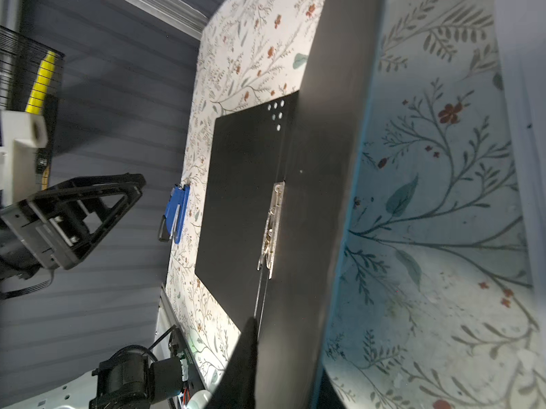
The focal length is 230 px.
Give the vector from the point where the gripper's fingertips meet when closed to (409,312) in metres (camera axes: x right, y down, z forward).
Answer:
(0.093, 0.020, 0.061)

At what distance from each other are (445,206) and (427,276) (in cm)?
4.4

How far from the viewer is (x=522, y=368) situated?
11.5cm

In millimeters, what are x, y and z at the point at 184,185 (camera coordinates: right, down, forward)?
(-228, -46, 598)

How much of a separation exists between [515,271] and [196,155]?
1.884 feet

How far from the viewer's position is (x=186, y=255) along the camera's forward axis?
0.561 meters

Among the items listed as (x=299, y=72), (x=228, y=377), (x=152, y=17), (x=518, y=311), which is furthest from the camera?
(x=152, y=17)

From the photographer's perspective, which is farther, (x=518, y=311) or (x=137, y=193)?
(x=137, y=193)

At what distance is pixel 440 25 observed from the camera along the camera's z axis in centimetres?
15.6

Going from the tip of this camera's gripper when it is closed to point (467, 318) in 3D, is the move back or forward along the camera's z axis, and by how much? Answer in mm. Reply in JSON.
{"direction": "forward", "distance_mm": 38}

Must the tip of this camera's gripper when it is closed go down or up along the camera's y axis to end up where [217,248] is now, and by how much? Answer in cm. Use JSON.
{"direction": "down", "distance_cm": 2.5}

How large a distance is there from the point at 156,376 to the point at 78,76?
639 millimetres

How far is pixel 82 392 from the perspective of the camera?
0.365 meters

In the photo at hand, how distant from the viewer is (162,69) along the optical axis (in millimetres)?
633

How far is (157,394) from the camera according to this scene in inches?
16.72

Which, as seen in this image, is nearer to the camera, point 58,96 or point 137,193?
point 137,193

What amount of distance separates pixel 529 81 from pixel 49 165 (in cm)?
66.2

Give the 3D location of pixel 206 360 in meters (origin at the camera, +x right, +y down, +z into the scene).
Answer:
(-0.117, 0.259, 0.414)

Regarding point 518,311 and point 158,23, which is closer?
point 518,311

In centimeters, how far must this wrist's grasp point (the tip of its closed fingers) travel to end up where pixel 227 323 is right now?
30.3

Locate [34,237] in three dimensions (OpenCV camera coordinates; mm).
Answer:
(-213, 27, 208)

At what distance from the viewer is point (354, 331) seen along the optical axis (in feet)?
0.617

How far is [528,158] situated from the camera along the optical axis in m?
0.118

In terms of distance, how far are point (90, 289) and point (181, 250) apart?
275 mm

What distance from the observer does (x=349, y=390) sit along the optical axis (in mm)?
187

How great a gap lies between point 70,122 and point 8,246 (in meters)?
0.454

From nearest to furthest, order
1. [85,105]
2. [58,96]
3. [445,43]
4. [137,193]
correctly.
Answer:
[445,43] → [137,193] → [58,96] → [85,105]
